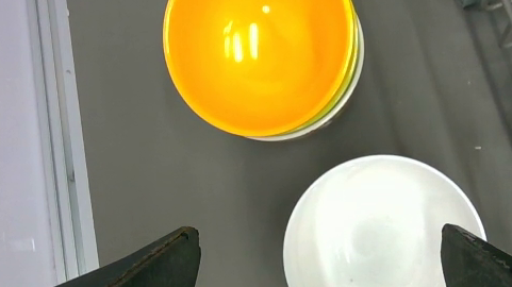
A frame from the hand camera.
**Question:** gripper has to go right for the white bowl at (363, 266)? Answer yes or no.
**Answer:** Yes

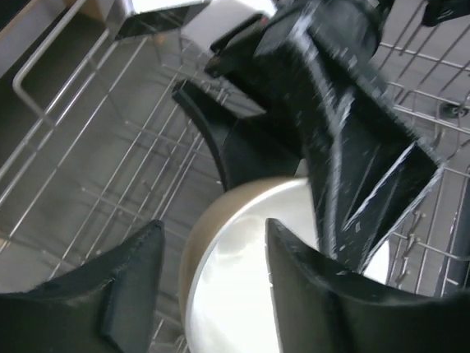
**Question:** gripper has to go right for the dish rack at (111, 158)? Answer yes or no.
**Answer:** No

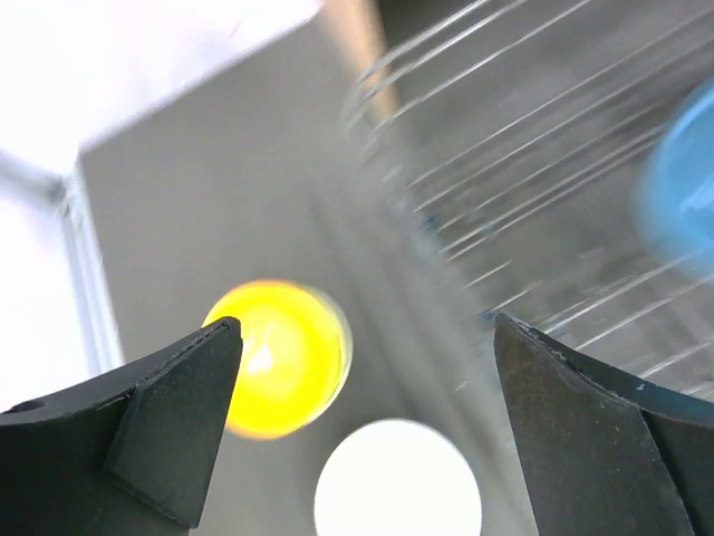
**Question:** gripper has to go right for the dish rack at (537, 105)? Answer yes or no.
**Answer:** Yes

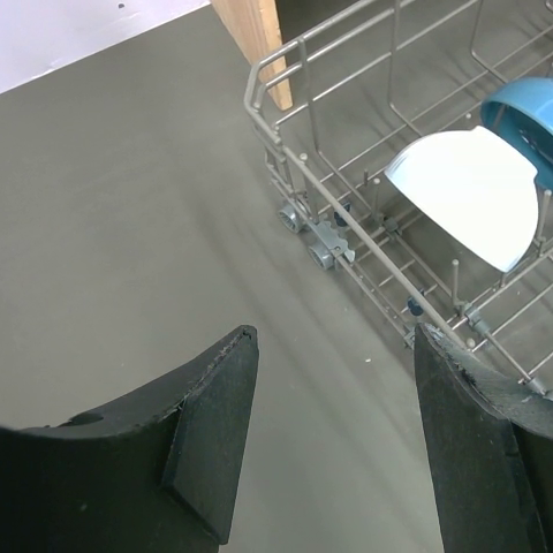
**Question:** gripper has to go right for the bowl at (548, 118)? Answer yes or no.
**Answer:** Yes

